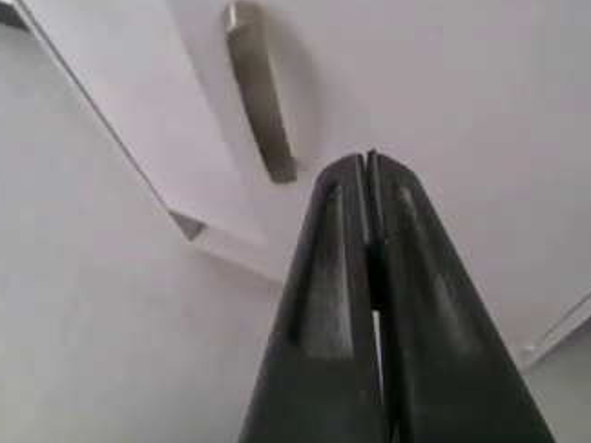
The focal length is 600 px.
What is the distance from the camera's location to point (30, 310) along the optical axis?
2.994 ft

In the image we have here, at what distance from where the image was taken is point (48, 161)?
1.037m

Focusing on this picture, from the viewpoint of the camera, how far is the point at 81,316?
89.7 cm

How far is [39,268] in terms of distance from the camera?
37.21 inches

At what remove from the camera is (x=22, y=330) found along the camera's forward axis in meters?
0.899

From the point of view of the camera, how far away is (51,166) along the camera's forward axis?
40.64 inches

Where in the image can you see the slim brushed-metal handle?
(261, 90)

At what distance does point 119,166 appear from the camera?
3.303 ft
